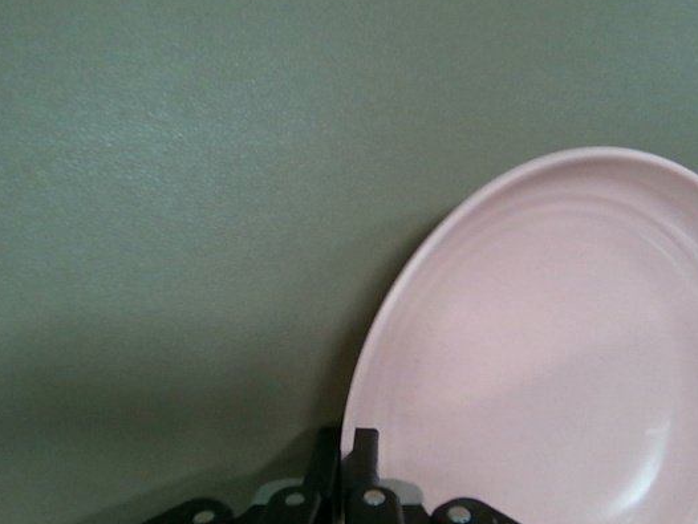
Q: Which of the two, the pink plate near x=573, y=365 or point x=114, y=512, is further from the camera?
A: The pink plate near x=573, y=365, I'd say.
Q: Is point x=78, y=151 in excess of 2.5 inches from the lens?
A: Yes.
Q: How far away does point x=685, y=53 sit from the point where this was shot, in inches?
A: It's 8.7 inches away.
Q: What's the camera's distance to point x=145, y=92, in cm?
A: About 14.9 centimeters.
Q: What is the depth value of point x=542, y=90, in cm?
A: 19.5 centimeters.
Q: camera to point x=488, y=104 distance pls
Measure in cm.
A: Close to 18.7 centimeters.
